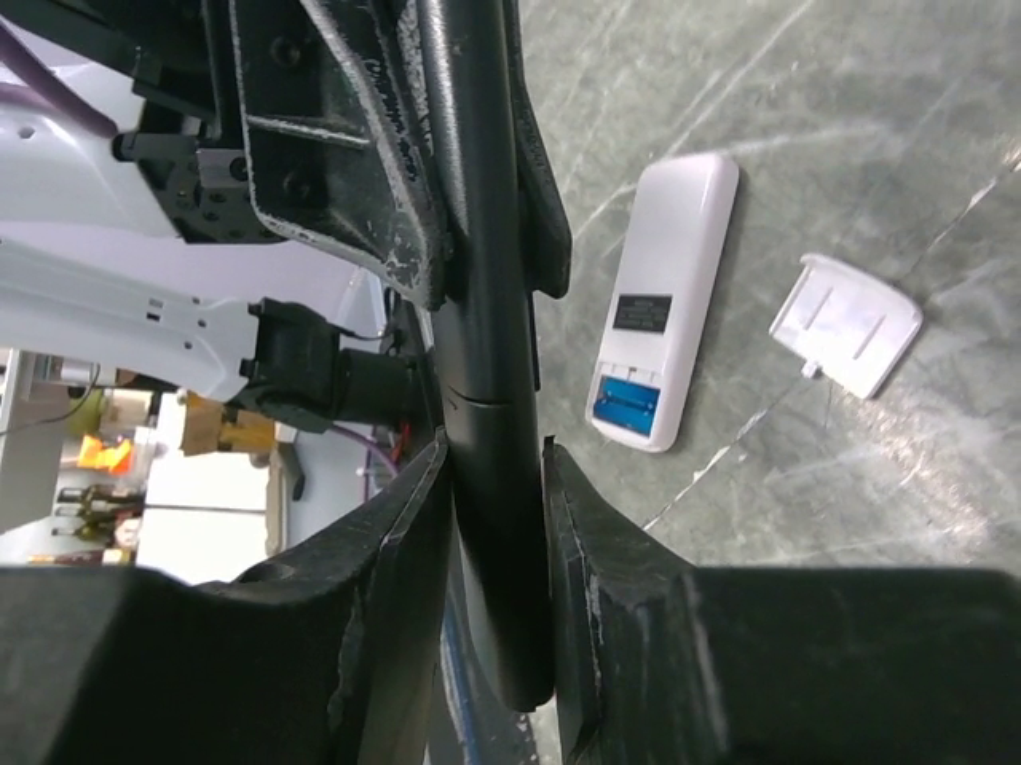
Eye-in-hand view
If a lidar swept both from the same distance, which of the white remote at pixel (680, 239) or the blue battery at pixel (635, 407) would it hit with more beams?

The white remote

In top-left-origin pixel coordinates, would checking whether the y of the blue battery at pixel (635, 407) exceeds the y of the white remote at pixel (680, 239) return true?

Yes

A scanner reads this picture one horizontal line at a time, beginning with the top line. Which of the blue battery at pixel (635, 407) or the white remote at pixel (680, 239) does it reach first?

The white remote

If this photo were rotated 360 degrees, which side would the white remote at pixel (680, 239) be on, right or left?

Right

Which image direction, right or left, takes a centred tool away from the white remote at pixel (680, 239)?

Left

